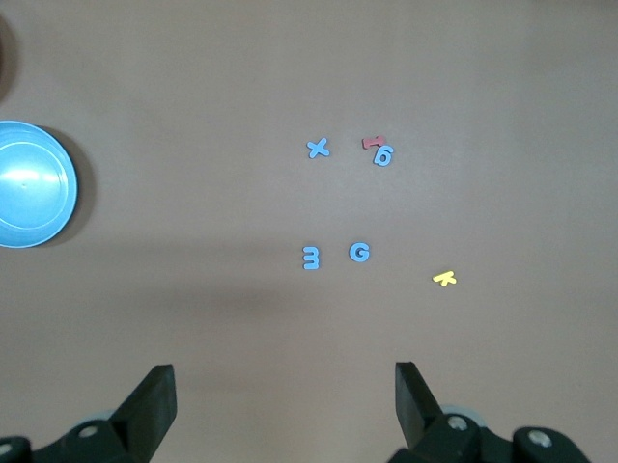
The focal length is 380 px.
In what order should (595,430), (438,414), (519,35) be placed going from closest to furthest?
(438,414), (519,35), (595,430)

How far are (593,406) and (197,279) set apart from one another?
713mm

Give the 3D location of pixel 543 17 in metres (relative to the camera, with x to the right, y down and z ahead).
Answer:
(0.361, -0.336, 0.577)

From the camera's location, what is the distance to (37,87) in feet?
1.96

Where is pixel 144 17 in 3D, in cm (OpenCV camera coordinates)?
(-26.4, -34.0, 58.4)

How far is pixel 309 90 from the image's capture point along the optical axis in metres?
0.59

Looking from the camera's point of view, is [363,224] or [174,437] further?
[174,437]

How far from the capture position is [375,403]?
2.108 feet

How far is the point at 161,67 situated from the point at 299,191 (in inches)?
11.66

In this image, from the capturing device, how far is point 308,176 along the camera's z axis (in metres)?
0.61

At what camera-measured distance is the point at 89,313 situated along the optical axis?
2.074 ft

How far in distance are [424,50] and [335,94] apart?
0.506 feet

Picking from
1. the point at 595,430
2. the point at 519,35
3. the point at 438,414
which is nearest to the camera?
the point at 438,414

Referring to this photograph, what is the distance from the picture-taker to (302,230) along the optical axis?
2.022ft

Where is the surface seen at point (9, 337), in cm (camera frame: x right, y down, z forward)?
(-52.0, 18.0, 63.8)

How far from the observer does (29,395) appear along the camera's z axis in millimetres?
647

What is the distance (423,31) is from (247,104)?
29.9 centimetres

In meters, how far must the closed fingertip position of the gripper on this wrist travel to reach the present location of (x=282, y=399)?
0.53

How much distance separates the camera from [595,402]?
0.64 meters

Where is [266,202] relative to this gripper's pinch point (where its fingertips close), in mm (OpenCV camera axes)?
(-63, -110, 449)

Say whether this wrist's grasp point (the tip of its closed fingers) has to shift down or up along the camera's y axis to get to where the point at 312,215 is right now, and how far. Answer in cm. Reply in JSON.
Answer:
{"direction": "up", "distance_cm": 8.8}

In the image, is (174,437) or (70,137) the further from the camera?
(174,437)

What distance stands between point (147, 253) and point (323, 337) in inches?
12.86

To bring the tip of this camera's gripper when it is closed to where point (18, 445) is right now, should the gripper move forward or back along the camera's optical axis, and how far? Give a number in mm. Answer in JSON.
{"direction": "back", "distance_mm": 67}

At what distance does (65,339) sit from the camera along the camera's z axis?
0.64 m

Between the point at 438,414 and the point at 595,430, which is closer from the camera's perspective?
the point at 438,414

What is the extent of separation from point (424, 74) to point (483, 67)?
0.09 meters
